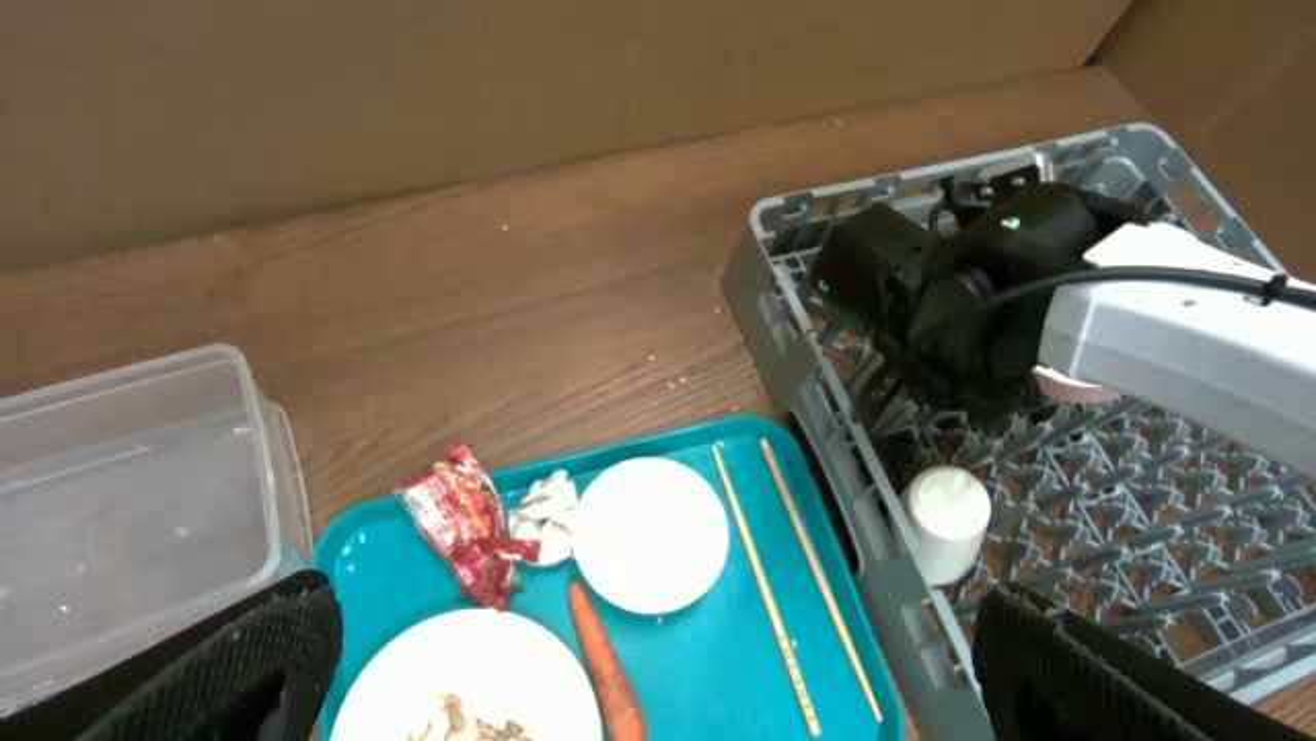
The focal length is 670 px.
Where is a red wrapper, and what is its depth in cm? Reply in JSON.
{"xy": [469, 527], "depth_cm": 52.3}
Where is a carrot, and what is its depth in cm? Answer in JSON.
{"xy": [611, 669], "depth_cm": 49.2}
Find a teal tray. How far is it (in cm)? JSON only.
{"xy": [700, 659], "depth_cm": 51.9}
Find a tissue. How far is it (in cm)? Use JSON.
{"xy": [545, 511], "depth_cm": 52.6}
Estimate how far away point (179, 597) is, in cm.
49.8
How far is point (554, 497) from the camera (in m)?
0.54
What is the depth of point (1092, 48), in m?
0.88
